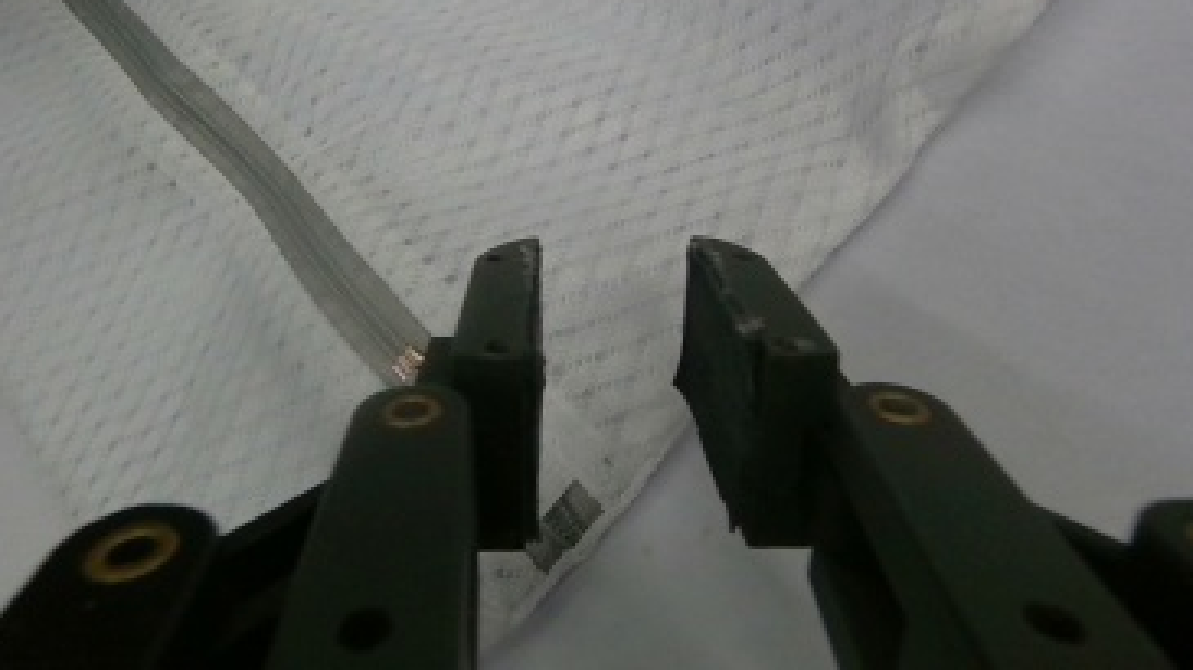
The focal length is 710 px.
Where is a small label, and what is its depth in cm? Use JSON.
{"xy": [570, 518], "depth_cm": 12.5}
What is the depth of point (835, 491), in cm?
7.0
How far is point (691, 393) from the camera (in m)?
0.100
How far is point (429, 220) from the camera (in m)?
0.158
